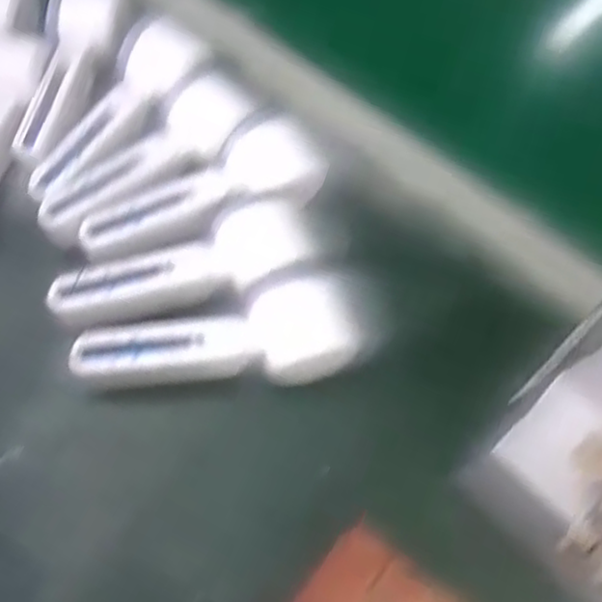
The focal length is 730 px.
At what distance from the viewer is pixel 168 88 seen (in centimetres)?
48.5

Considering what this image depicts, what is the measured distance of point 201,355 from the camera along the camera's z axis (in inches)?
16.65

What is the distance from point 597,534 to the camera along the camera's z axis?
38.0 cm

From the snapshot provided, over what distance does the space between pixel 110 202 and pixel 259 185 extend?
98 millimetres

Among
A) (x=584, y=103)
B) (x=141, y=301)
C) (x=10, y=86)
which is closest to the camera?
(x=141, y=301)

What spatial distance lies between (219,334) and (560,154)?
59.3 cm

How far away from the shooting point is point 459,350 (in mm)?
482

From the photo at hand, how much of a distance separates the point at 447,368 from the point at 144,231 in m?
0.208

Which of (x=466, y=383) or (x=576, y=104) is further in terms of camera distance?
(x=576, y=104)

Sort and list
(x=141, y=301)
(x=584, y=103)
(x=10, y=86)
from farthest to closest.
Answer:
(x=584, y=103), (x=10, y=86), (x=141, y=301)

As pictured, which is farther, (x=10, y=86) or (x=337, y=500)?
(x=10, y=86)

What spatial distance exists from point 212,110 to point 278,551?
0.275 meters

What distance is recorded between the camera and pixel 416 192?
1.665 ft

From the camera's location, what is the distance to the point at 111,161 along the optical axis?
464 mm

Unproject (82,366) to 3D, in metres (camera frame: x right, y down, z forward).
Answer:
(-0.127, 0.037, 0.417)

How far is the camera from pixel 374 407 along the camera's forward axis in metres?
0.460

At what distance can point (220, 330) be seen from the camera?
430 mm

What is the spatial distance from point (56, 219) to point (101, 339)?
0.293 feet

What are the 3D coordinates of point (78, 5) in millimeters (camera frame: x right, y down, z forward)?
(-162, -216, 498)

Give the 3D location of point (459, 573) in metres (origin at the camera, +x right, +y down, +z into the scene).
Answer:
(0.087, 0.152, 0.453)

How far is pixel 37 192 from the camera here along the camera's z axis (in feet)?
1.500

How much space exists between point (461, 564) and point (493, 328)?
141mm
